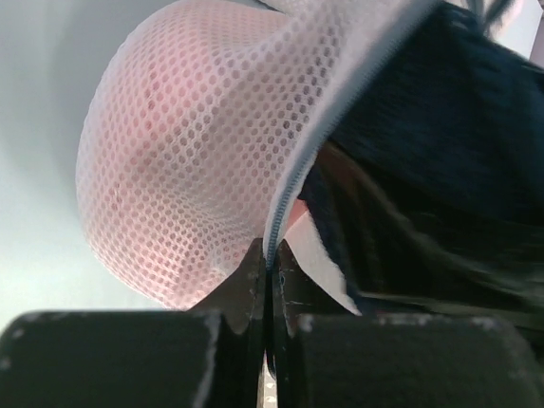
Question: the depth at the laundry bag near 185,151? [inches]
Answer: Somewhere near 5.4 in.

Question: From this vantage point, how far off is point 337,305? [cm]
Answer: Close to 8.2 cm.

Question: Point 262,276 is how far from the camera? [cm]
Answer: Approximately 10.2 cm.

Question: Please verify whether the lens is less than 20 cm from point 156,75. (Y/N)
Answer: Y

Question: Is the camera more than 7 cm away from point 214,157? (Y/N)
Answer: Y

